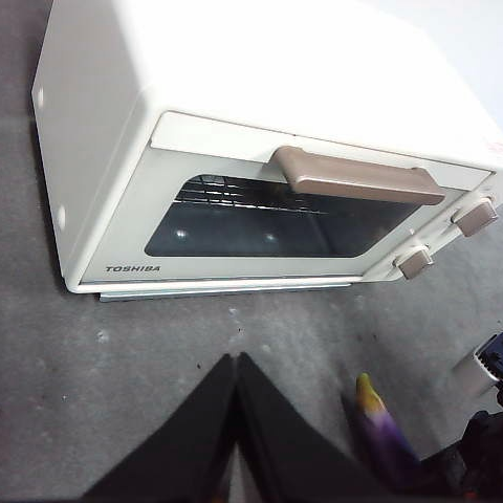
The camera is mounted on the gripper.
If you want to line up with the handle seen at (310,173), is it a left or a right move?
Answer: right
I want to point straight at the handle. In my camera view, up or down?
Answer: up
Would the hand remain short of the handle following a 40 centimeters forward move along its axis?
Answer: No.
